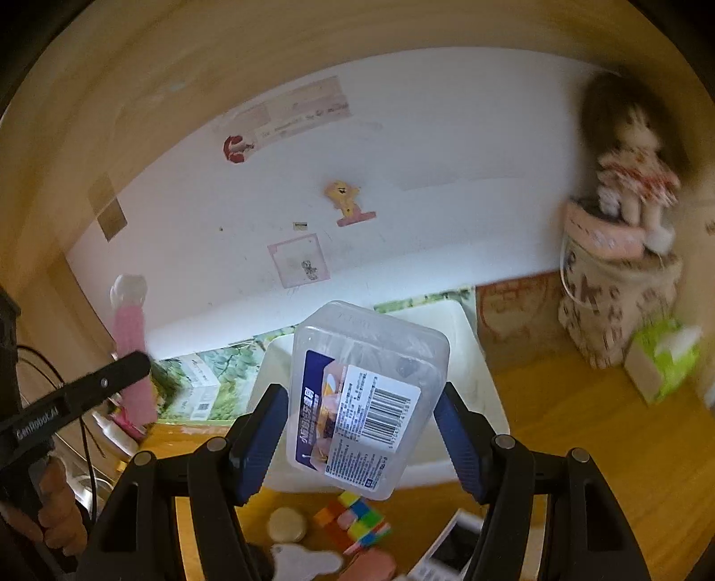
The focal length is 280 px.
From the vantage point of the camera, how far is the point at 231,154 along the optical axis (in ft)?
0.91

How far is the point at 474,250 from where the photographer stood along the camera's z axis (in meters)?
0.35

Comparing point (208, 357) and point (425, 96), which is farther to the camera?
point (208, 357)

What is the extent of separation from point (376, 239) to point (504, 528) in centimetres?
33.9

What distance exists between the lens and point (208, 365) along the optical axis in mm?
495

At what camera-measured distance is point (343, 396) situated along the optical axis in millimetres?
105

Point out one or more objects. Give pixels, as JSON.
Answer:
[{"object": "green tissue box", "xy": [662, 362]}, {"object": "clear plastic box", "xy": [364, 398]}]

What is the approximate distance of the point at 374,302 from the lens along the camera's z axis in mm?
401

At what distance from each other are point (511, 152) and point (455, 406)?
1.089ft

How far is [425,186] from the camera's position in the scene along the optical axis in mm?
303

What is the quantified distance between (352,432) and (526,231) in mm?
361

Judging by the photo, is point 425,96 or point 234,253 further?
point 234,253

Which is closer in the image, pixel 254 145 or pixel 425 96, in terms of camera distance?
pixel 425 96

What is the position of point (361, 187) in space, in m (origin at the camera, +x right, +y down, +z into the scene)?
(0.000, -0.154, 0.307)

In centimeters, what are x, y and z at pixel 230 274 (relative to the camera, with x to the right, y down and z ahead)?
(-19.6, -6.2, 37.8)

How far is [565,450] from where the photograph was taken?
0.774 ft

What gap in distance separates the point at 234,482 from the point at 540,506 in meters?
0.31

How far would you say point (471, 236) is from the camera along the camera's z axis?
0.34 metres
